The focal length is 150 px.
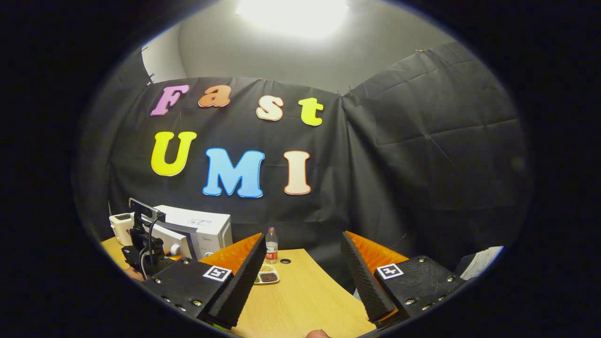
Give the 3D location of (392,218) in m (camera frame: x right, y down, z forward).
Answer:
(0.495, 0.291, 0.680)

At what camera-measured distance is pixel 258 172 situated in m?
0.840

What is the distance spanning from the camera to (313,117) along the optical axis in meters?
1.039

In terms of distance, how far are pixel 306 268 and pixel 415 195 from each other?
643 millimetres

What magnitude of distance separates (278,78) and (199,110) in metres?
1.020

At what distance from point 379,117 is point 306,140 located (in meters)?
0.513

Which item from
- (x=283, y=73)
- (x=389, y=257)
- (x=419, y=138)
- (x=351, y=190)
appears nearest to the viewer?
(x=389, y=257)

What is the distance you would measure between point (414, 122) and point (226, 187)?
108.6cm

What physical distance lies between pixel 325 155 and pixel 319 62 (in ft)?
5.081

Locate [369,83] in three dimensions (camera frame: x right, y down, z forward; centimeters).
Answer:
(49.8, -74.5, 85.6)

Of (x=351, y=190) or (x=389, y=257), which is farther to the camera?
(x=351, y=190)

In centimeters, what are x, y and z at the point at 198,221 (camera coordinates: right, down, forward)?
(-42.9, 23.4, 48.4)

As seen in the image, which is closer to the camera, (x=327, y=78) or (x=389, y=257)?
(x=389, y=257)

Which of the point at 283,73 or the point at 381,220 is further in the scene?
the point at 283,73

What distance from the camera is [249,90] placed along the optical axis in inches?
35.41

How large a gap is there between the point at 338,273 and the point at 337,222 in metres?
0.443

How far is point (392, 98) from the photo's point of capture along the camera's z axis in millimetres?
685

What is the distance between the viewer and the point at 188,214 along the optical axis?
0.553 meters

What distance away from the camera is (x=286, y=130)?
37.36 inches

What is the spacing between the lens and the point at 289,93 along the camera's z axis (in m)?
1.015

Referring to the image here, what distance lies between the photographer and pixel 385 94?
72.8 cm

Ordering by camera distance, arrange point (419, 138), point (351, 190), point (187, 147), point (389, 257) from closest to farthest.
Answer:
point (389, 257), point (419, 138), point (187, 147), point (351, 190)

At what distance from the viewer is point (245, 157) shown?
82.5 centimetres
